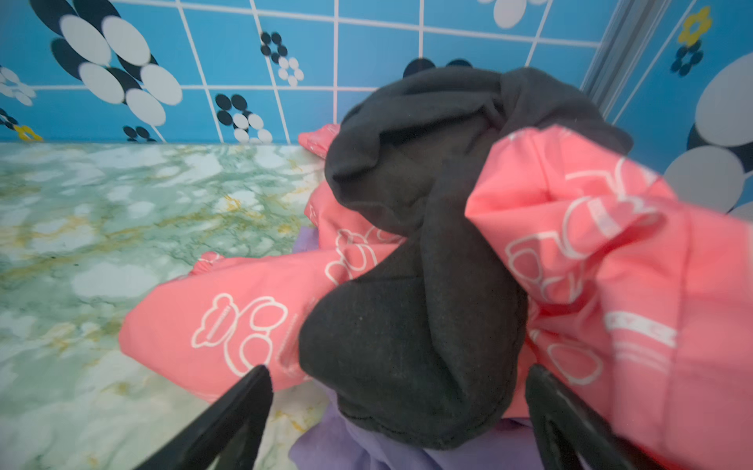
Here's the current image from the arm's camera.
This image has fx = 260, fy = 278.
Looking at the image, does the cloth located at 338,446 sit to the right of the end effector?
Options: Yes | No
No
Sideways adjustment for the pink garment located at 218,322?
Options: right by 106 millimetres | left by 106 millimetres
left by 106 millimetres
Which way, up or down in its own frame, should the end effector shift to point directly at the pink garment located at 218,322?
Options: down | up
down
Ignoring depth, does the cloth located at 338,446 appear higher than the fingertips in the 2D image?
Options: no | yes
no
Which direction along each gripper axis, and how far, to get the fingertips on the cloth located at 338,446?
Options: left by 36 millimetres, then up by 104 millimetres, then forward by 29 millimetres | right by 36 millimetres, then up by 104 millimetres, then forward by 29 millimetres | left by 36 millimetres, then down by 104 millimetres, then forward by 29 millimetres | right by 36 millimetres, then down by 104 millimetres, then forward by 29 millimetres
left by 36 millimetres, then down by 104 millimetres, then forward by 29 millimetres
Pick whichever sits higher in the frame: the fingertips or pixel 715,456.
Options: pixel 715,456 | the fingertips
the fingertips
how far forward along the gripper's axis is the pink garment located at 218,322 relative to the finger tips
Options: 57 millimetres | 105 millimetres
57 millimetres
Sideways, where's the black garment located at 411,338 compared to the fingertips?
right by 9 millimetres
